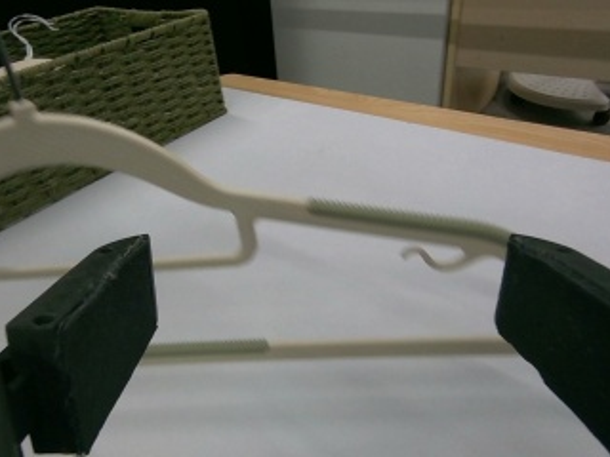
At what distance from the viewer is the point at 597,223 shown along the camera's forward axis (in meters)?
0.294

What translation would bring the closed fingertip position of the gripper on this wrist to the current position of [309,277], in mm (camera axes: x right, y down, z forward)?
(-1, 27, 169)

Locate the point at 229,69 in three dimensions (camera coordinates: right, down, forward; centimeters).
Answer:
(-25.3, -53.3, 137.5)

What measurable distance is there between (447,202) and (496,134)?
17.4cm

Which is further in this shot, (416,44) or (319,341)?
(416,44)

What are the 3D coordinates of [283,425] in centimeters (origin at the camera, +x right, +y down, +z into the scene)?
(-1.1, 9.6, 20.1)

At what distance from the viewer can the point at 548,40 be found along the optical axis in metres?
1.241

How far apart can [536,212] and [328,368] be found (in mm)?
200

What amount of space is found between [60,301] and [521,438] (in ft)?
0.656

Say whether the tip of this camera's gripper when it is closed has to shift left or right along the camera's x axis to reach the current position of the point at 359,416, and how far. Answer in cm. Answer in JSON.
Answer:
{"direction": "right", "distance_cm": 2.2}

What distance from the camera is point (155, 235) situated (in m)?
0.339

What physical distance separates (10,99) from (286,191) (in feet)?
0.814

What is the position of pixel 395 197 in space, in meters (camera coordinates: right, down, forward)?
(0.074, -0.026, 0.346)

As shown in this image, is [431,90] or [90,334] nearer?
[90,334]

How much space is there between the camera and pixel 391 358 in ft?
0.740

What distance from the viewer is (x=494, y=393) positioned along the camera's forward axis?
20.5 cm

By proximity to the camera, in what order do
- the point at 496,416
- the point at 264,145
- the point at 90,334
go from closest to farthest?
1. the point at 90,334
2. the point at 496,416
3. the point at 264,145

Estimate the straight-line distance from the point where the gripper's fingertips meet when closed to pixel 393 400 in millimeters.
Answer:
129

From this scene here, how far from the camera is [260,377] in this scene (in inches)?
8.80

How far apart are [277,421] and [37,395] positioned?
0.160 metres

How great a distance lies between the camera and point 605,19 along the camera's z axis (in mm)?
1140

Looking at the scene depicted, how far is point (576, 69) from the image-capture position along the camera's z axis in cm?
124.1

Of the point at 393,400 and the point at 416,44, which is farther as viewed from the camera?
the point at 416,44

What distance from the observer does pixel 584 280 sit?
0.253 ft

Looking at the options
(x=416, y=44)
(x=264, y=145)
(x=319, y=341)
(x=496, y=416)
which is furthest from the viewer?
(x=416, y=44)

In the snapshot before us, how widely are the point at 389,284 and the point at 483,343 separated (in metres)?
0.066

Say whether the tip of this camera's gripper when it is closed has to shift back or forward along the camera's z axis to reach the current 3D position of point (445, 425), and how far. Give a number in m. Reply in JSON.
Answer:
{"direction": "forward", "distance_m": 0.081}
